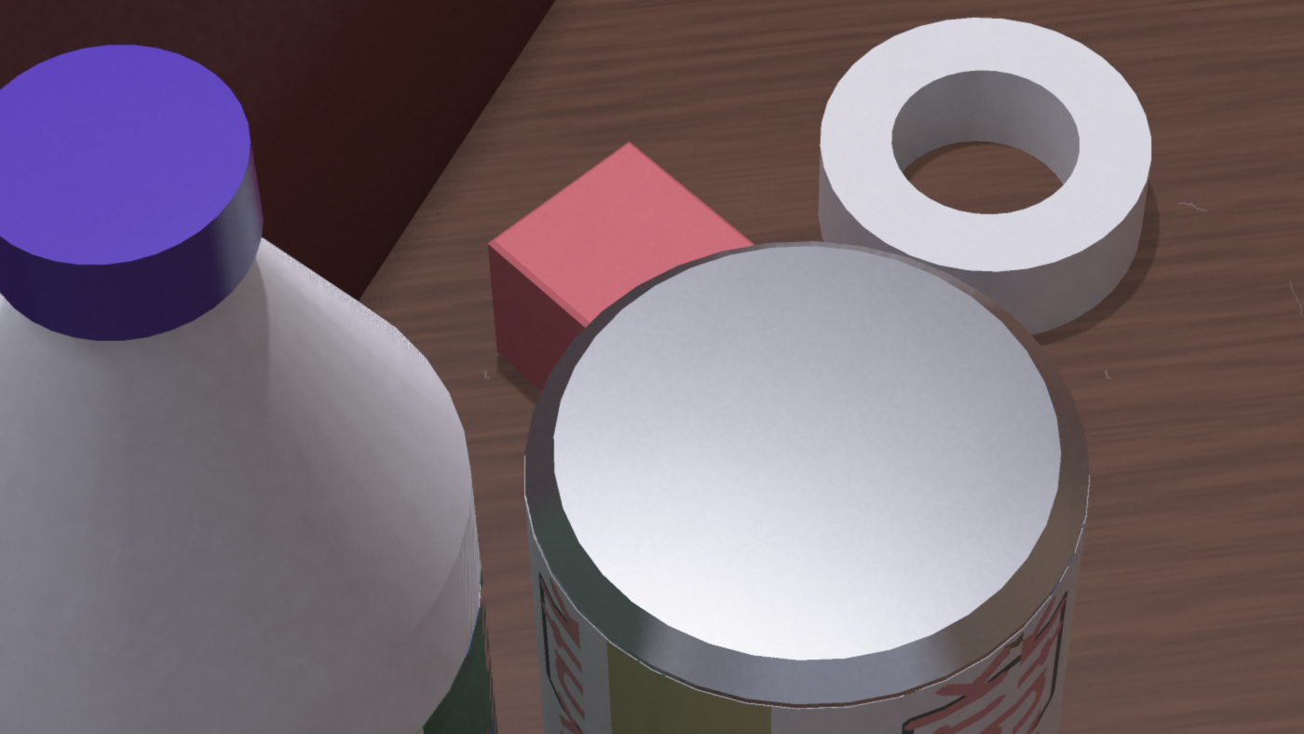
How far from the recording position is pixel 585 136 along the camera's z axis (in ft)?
2.16

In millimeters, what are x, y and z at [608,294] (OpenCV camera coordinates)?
(-7, -12, 599)

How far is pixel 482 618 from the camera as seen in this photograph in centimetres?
45.8

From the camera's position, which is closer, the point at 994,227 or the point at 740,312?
the point at 740,312

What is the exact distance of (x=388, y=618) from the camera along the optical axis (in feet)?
1.39

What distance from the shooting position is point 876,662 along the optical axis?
1.526ft

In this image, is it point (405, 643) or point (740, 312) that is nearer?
point (405, 643)

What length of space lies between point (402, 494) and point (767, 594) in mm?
64

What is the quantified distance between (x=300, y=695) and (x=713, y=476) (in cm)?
8.0

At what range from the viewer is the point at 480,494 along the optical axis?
24.18 inches

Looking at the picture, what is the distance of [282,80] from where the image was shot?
575mm

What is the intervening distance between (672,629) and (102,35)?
4.70 inches

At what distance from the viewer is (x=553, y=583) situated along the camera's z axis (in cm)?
47.9

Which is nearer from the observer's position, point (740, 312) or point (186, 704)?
point (186, 704)

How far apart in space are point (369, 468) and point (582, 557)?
6.0 centimetres

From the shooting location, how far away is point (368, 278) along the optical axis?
0.64 meters

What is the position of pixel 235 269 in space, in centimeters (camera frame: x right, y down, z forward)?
(-4.4, -1.0, 39.3)

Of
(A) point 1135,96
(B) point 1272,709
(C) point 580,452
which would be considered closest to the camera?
(C) point 580,452

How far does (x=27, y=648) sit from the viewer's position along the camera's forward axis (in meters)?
0.42

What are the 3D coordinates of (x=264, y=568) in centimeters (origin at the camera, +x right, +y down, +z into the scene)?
(-4.3, 2.2, 41.3)

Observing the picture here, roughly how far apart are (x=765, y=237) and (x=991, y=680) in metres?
0.18

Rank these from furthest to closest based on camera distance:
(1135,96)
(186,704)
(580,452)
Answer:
(1135,96)
(580,452)
(186,704)

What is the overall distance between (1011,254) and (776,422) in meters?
0.14
